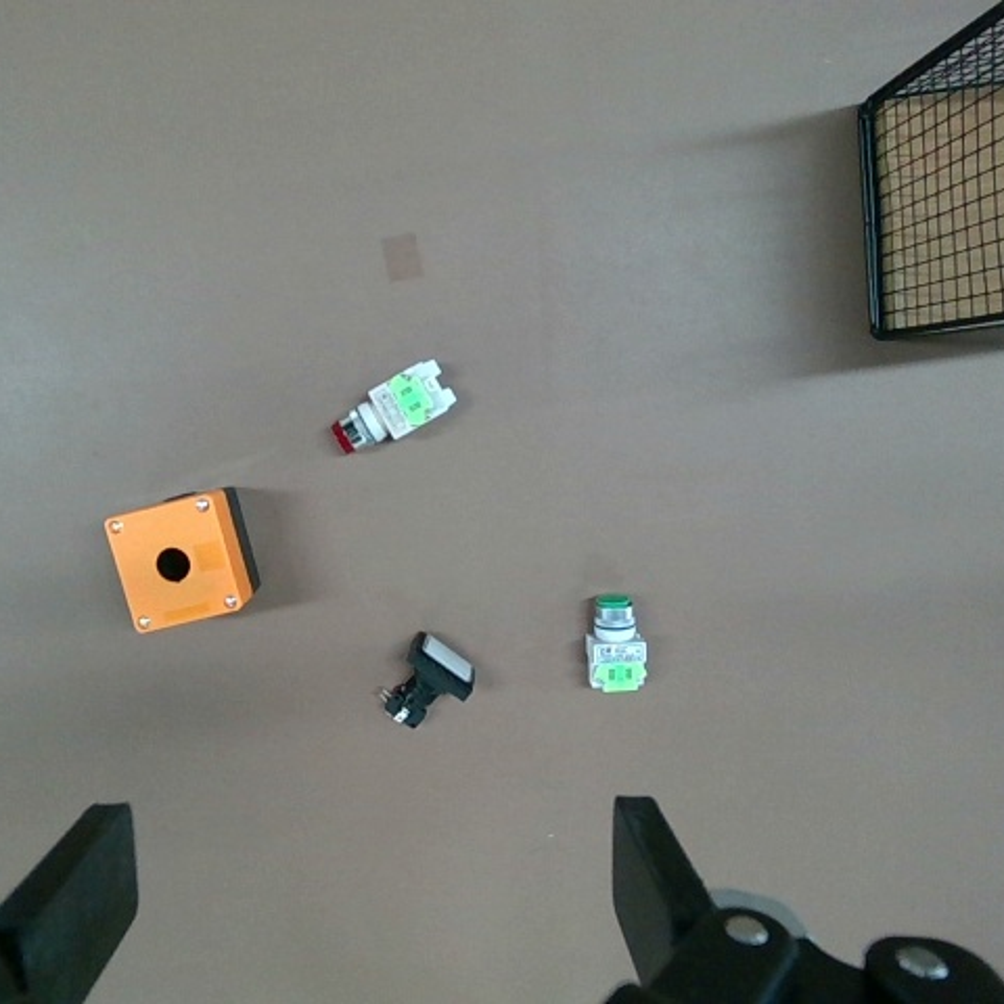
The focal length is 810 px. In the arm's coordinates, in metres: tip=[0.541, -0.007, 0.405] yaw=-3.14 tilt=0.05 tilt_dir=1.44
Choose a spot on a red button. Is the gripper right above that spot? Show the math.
Red button: pixel (396, 413)
Spot straight below the gripper: (421, 517)
Error right in the image: about -0.014 m
Error up in the image: about 0.074 m
Image right, in the arm's axes = (cos(yaw), sin(yaw)) = (cos(-3.14), sin(-3.14)) = (-1.000, -0.002)
Image up, in the arm's axes = (-sin(yaw), cos(yaw)) = (0.002, -1.000)
Move = error right * image right + error up * image up = -0.014 * (-1.000, -0.002) + 0.074 * (0.002, -1.000) = (0.014, -0.074) m
Goal = tip + move = (0.541, -0.007) + (0.014, -0.074) = (0.555, -0.081) m
Length of the move = sqrt(0.014^2 + (-0.074)^2) = 0.075 m
Lined up (within 0.02 m)? 0.075 >= 0.02, so no
